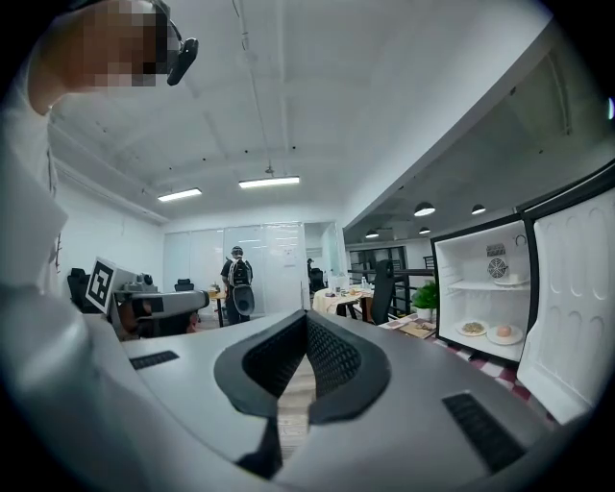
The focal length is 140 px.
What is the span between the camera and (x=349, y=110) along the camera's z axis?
206.1 centimetres

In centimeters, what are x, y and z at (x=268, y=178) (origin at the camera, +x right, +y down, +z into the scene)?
(-78.3, -126.8, 267.5)

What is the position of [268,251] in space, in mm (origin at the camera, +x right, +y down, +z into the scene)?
(-1033, 229, 3696)

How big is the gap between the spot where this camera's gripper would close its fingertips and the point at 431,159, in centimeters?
199.6

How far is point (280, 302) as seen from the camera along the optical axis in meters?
3.493

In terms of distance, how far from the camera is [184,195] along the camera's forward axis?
2.640m

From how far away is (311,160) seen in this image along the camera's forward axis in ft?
10.845

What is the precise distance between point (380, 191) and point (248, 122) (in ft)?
8.744

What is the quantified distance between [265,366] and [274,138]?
3.466 m

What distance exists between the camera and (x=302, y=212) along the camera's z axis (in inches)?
153.48

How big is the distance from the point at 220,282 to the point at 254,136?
137.61 inches

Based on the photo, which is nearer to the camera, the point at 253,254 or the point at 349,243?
the point at 253,254

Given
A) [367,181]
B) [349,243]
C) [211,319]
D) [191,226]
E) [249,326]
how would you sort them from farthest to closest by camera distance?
[349,243], [191,226], [211,319], [367,181], [249,326]

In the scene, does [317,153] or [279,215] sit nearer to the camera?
[317,153]

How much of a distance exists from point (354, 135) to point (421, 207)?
2284 mm

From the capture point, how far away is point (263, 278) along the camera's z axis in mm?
3551

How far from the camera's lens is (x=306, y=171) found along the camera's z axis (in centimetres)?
364.5

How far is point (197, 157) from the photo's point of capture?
2.597 metres

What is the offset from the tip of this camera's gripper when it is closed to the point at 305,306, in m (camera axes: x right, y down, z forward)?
(-0.075, 1.579, 3.436)

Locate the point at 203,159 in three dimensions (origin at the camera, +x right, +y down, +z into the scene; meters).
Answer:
(-2.465, -1.962, 2.693)

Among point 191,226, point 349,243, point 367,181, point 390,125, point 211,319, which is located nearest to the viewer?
point 390,125

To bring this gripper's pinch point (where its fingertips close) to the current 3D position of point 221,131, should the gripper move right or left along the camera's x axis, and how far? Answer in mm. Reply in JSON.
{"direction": "left", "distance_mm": 1685}

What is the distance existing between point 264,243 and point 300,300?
1735 millimetres

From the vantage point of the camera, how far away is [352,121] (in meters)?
2.285

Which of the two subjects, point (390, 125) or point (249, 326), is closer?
point (249, 326)

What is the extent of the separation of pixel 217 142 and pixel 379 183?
10.685 feet

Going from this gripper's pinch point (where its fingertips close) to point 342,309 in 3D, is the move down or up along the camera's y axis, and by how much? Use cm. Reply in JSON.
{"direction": "down", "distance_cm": 79.3}
